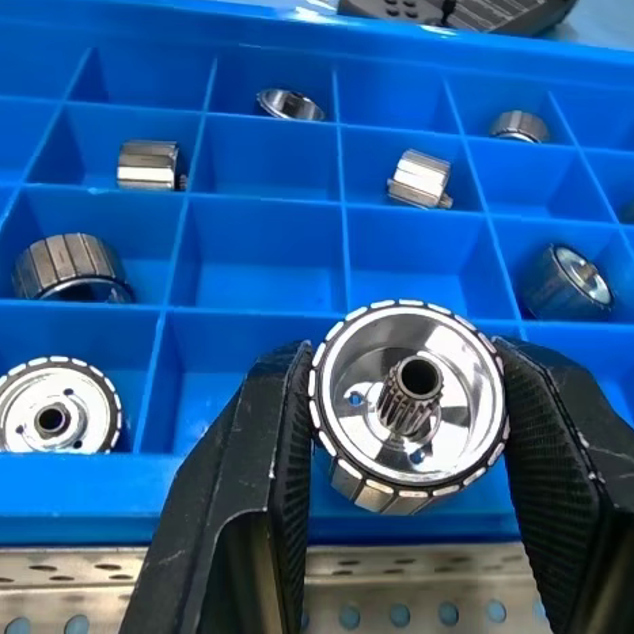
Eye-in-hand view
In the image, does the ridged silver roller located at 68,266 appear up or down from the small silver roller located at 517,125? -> down
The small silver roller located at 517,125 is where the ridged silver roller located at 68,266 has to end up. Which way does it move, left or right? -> right
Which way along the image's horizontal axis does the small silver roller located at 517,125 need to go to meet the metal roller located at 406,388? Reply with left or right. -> left
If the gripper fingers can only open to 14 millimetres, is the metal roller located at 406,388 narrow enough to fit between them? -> no
